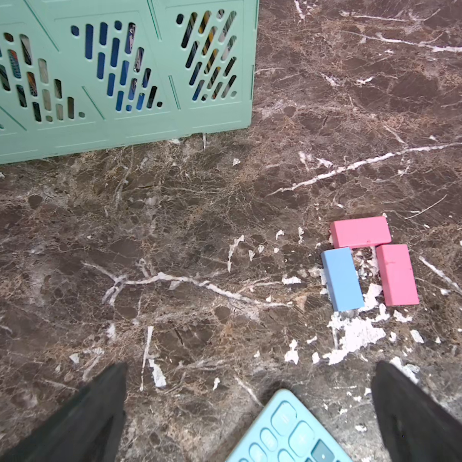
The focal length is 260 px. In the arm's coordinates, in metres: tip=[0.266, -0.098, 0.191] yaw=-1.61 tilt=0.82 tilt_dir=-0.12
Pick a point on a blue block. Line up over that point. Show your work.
Blue block: pixel (341, 275)
Spot straight below the gripper: (235, 347)
Offset right in the image ≈ 0.110 m
Offset up in the image ≈ 0.065 m
Image right, in the arm's axes = (cos(yaw), sin(yaw)) = (cos(-1.61), sin(-1.61)) = (-0.039, -0.999)
Image up, in the arm's axes = (-sin(yaw), cos(yaw)) = (0.999, -0.039)
Move = offset right * image right + offset up * image up = 0.110 * (-0.039, -0.999) + 0.065 * (0.999, -0.039) = (0.061, -0.112) m
New position = tip + move = (0.266, -0.098) + (0.061, -0.112) = (0.327, -0.210) m
Distance to move = sqrt(0.061^2 + (-0.112)^2) = 0.128 m
Lined up before the move (within 0.02 m)? 0.128 >= 0.02, so no
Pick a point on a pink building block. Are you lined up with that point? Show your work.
Pink building block: pixel (392, 255)
Spot straight below the gripper: (235, 347)
Offset right in the image ≈ 0.168 m
Offset up in the image ≈ 0.085 m
Image right, in the arm's axes = (cos(yaw), sin(yaw)) = (cos(-1.61), sin(-1.61)) = (-0.039, -0.999)
Image up, in the arm's axes = (-sin(yaw), cos(yaw)) = (0.999, -0.039)
Move = offset right * image right + offset up * image up = 0.168 * (-0.039, -0.999) + 0.085 * (0.999, -0.039) = (0.078, -0.171) m
New position = tip + move = (0.266, -0.098) + (0.078, -0.171) = (0.344, -0.269) m
Distance to move = sqrt(0.078^2 + (-0.171)^2) = 0.188 m
Lined up (within 0.02 m)? 0.188 >= 0.02, so no
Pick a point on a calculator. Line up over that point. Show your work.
Calculator: pixel (285, 437)
Spot straight below the gripper: (235, 347)
Offset right in the image ≈ 0.045 m
Offset up in the image ≈ -0.069 m
Image right, in the arm's axes = (cos(yaw), sin(yaw)) = (cos(-1.61), sin(-1.61)) = (-0.039, -0.999)
Image up, in the arm's axes = (-sin(yaw), cos(yaw)) = (0.999, -0.039)
Move = offset right * image right + offset up * image up = 0.045 * (-0.039, -0.999) + (-0.069) * (0.999, -0.039) = (-0.071, -0.042) m
New position = tip + move = (0.266, -0.098) + (-0.071, -0.042) = (0.195, -0.140) m
Distance to move = sqrt((-0.071)^2 + (-0.042)^2) = 0.082 m
Lined up before the move (within 0.02 m)? 0.082 >= 0.02, so no
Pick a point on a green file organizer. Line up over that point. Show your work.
Green file organizer: pixel (20, 79)
Spot straight below the gripper: (235, 347)
Offset right in the image ≈ -0.191 m
Offset up in the image ≈ 0.208 m
Image right, in the arm's axes = (cos(yaw), sin(yaw)) = (cos(-1.61), sin(-1.61)) = (-0.039, -0.999)
Image up, in the arm's axes = (-sin(yaw), cos(yaw)) = (0.999, -0.039)
Move = offset right * image right + offset up * image up = -0.191 * (-0.039, -0.999) + 0.208 * (0.999, -0.039) = (0.215, 0.183) m
New position = tip + move = (0.266, -0.098) + (0.215, 0.183) = (0.481, 0.085) m
Distance to move = sqrt(0.215^2 + 0.183^2) = 0.282 m
Lined up before the move (within 0.02 m)? 0.282 >= 0.02, so no
